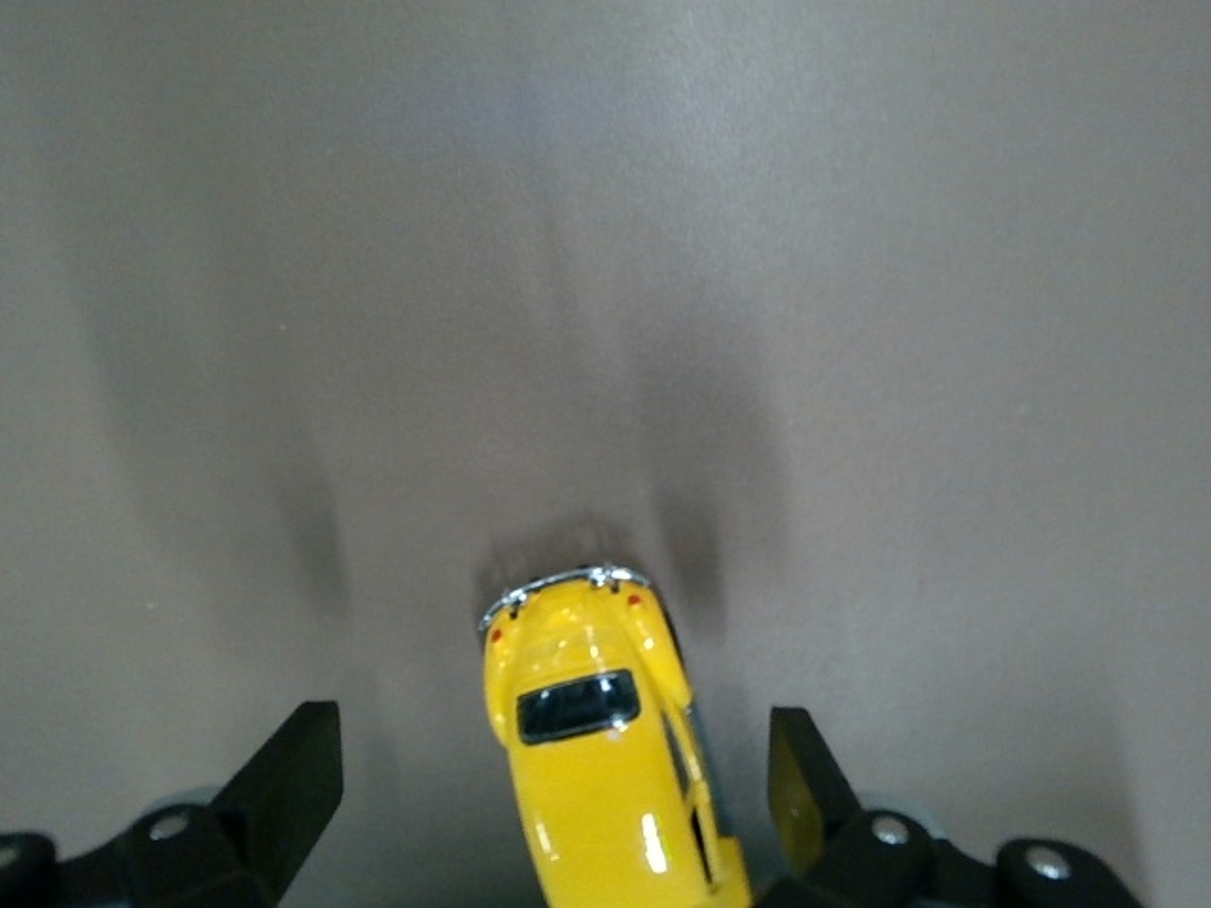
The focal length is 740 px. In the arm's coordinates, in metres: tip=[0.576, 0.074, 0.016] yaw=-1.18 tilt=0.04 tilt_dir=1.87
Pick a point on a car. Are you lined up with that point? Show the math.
Car: at (587, 685)
Going straight down, the gripper lands at: (561, 723)
Error right in the picture ≈ 0.007 m
Error up in the picture ≈ 0.015 m
Picture right, in the arm's axes = (cos(yaw), sin(yaw)) = (cos(-1.18), sin(-1.18)) = (0.381, -0.925)
Picture up, in the arm's axes = (-sin(yaw), cos(yaw)) = (0.925, 0.381)
Move = error right × picture right + error up × picture up = 0.007 × (0.381, -0.925) + 0.015 × (0.925, 0.381) = (0.017, -0.001) m
Target = tip + move = (0.576, 0.074) + (0.017, -0.001) = (0.593, 0.073) m
Length of the move = √(0.017² + (-0.001)²) = 0.017 m
Lined up (within 0.02 m)? 0.017 < 0.02, so yes
